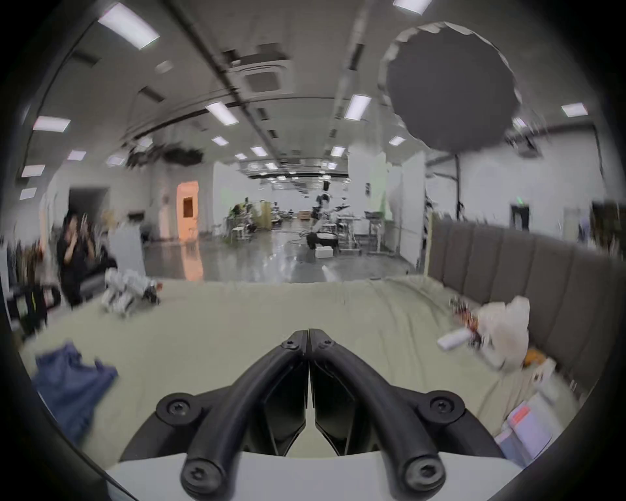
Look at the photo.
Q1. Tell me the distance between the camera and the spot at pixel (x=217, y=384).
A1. 32.0 cm

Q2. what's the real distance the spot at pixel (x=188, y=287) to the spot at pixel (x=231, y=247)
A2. 404.1 cm

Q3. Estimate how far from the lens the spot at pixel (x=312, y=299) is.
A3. 78.5 cm

